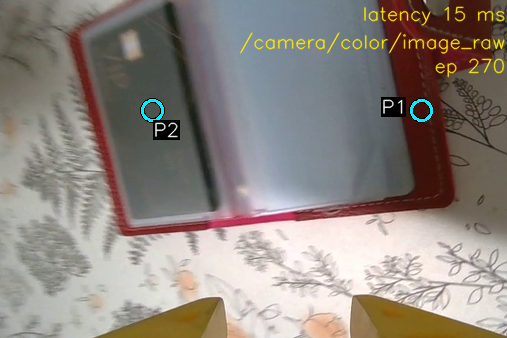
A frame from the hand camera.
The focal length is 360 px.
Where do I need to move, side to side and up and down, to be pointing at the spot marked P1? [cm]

4.2 right / 4.2 up

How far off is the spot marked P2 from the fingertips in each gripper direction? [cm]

5.7 left / 3.1 up / 8.2 forward

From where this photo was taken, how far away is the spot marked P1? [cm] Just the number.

11.4

